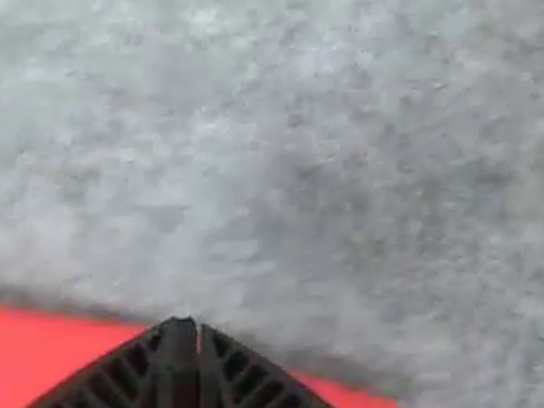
quick q: pixel <156, 280> under 20 centimetres from the cam? Reply YES or NO.
YES

From this vantage point, how far off is pixel <168, 18>? I need it in cm.
15.0 centimetres

At what distance from the camera does pixel <501, 282> appear? I need it in cm.
16.4 centimetres

What depth does the camera see pixel <422, 45> at? I need it in cm.
15.6 centimetres

How far apart are pixel <156, 280> and pixel <422, 45> in real space, point to point? I need it in cm.
7.1 centimetres

